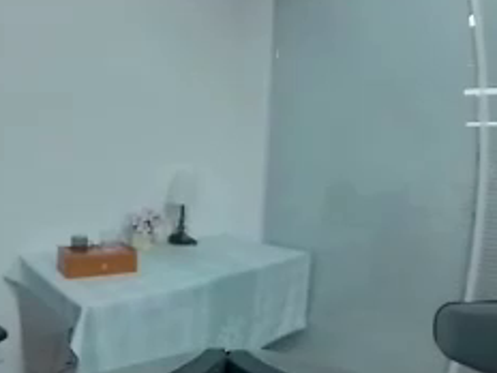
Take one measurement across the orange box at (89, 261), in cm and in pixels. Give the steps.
Physical size ≈ 25.2 cm
Edges: (58, 263), (135, 259)
Apparent size = √((135 - 58)² + (263 - 259)²) = 77 px
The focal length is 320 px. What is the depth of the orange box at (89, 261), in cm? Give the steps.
Distance from the camera = focal length × physical size / apparent size = 320 × 25.2 / 77 = 104.7 cm
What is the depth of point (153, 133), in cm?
157.0
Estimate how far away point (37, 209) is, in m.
1.180
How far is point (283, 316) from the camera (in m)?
1.498
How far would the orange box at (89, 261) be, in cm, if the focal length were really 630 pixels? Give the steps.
Distance from the camera = focal length × physical size / apparent size = 630 × 25.2 / 77 = 206.2 cm
